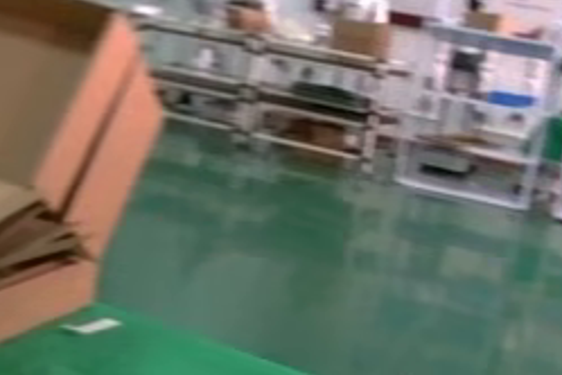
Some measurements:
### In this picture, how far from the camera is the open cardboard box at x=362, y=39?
553.2cm

